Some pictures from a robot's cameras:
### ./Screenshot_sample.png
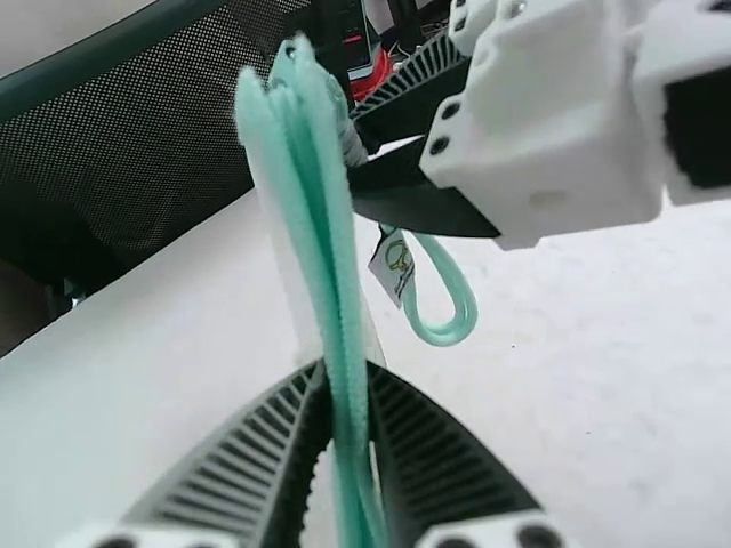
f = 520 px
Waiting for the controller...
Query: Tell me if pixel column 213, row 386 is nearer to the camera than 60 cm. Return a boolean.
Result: True
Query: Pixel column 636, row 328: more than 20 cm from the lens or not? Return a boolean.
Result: True
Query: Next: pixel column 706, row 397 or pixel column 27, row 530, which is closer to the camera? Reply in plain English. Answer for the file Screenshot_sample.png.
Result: Should be pixel column 706, row 397.
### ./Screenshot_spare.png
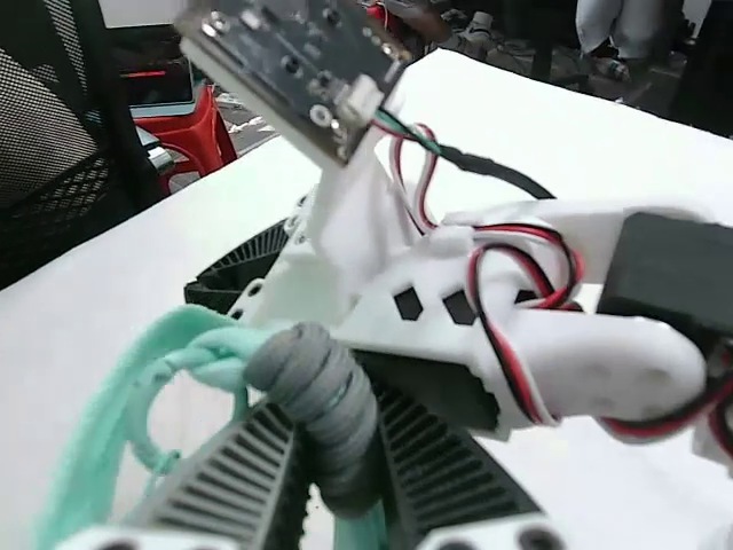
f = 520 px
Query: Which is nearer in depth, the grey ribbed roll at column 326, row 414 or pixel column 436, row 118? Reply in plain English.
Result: The grey ribbed roll at column 326, row 414 is nearer.
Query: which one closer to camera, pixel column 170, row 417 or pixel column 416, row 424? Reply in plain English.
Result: Pretty sure it's pixel column 416, row 424.
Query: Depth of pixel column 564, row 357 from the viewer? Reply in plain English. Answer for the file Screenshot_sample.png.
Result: I'd estimate 27.6 cm.
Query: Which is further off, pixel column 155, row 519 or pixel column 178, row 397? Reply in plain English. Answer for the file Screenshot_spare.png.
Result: That's pixel column 178, row 397.
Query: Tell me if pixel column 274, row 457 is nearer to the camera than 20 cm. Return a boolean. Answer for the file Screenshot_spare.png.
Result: True
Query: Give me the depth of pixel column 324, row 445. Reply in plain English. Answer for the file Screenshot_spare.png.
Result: That's 10.5 cm.
